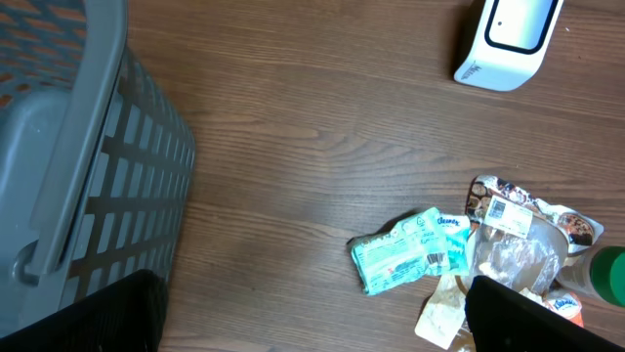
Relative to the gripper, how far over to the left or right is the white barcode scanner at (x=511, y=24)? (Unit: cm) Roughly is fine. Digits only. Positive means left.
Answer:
-24
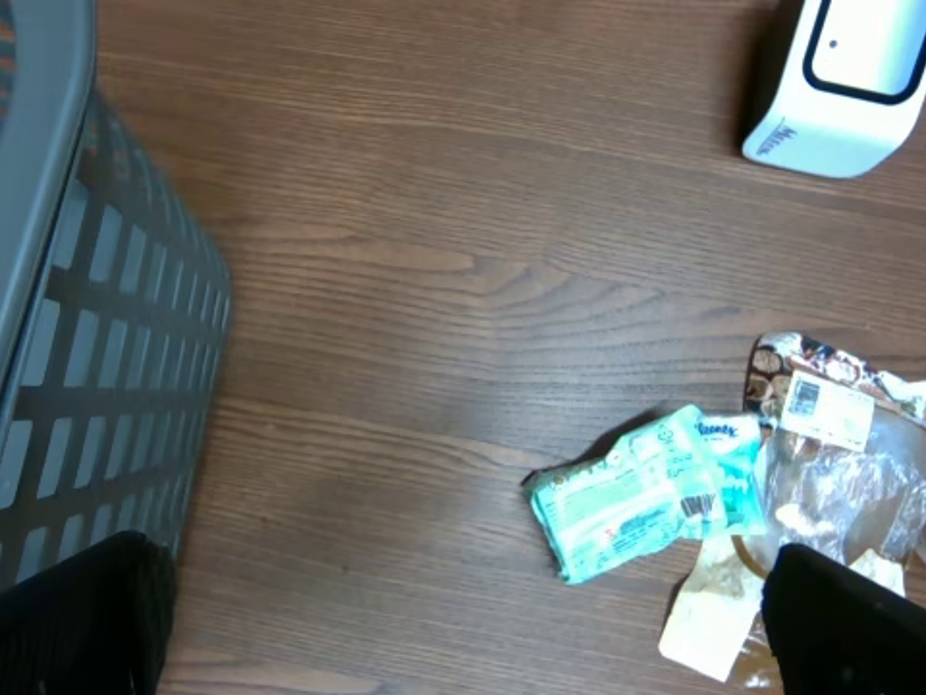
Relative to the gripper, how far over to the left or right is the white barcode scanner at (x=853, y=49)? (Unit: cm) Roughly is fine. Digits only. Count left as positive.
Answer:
-24
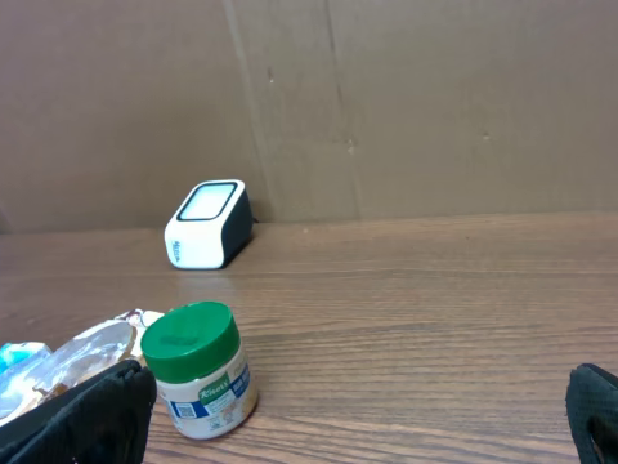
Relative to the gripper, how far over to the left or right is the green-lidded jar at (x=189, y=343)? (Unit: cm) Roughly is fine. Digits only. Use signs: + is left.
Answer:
13
